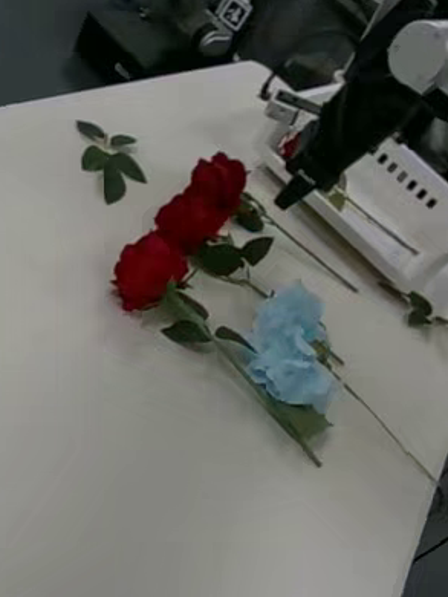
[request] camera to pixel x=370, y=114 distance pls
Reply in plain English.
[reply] From where the picture was taken, pixel x=370, y=114 is about 748 mm away.
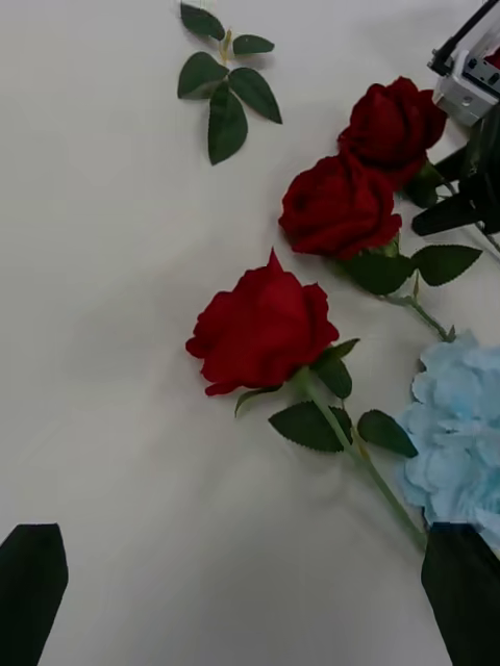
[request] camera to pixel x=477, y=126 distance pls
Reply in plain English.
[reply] From where the picture was taken, pixel x=477, y=126 is about 341 mm away.
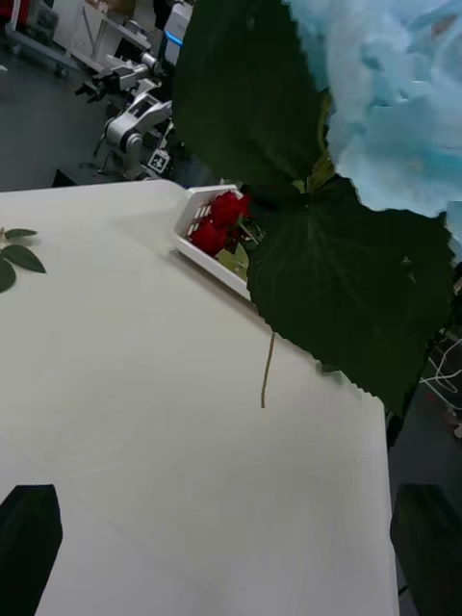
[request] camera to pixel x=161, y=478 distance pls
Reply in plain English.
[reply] From where the picture was taken, pixel x=161, y=478 is about 349 mm away.
